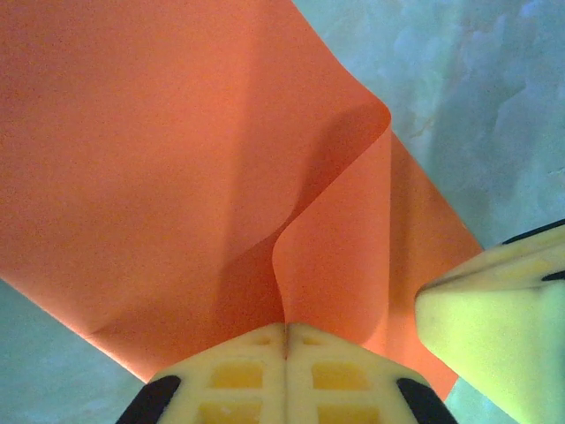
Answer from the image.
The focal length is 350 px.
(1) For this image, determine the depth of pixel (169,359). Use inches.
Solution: About 3.3 inches.
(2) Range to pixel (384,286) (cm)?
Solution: Depth: 10.8 centimetres.
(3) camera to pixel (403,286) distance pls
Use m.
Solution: Somewhere near 0.112 metres.
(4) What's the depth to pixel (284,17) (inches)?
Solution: Pixel (284,17) sits about 3.9 inches away.
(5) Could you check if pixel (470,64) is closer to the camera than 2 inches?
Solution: nope
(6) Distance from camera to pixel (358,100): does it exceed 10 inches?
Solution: nope
